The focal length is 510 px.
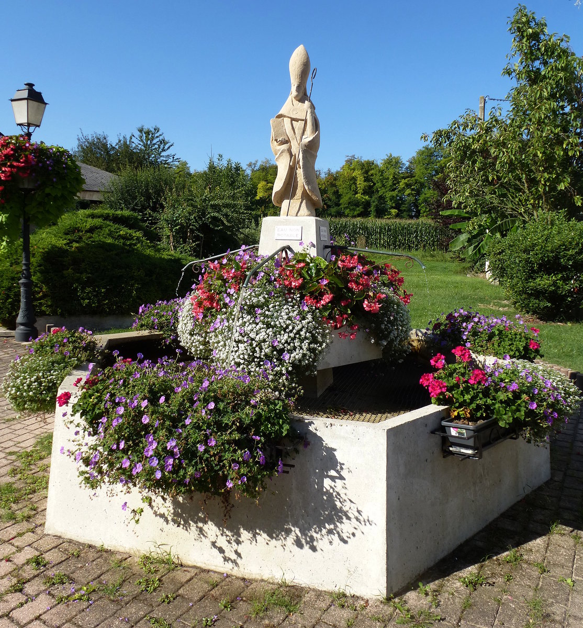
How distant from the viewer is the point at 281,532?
325 cm

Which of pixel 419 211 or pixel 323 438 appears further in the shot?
pixel 419 211

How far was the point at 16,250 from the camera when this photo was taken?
11031 millimetres

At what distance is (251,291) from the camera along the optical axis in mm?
4363

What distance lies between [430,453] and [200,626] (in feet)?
5.76

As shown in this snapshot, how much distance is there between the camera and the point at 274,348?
4.15 meters

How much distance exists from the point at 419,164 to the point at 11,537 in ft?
158

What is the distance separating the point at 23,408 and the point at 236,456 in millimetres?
2504

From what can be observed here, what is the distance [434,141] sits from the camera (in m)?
16.5

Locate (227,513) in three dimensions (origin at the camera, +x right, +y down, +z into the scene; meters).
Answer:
(-0.41, 1.27, 3.27)

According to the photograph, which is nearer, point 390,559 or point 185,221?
point 390,559

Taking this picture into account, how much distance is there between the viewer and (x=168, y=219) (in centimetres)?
1598

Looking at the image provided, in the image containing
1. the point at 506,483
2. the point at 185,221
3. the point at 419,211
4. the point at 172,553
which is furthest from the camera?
the point at 419,211

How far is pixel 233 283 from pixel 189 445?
1.93 metres

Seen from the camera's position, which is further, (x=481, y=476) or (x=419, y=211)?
(x=419, y=211)

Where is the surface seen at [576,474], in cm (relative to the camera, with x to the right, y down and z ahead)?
(278, 157, 498)

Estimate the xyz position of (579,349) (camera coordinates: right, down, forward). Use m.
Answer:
(4.98, 0.61, 8.85)

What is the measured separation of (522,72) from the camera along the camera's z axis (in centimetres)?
1498

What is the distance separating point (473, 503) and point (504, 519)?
469 millimetres

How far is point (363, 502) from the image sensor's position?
309cm

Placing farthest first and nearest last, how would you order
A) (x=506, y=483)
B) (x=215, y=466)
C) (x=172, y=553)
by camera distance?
(x=506, y=483) > (x=172, y=553) > (x=215, y=466)

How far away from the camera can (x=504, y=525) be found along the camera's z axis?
13.2ft

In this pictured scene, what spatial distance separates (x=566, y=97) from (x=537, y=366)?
1384 cm
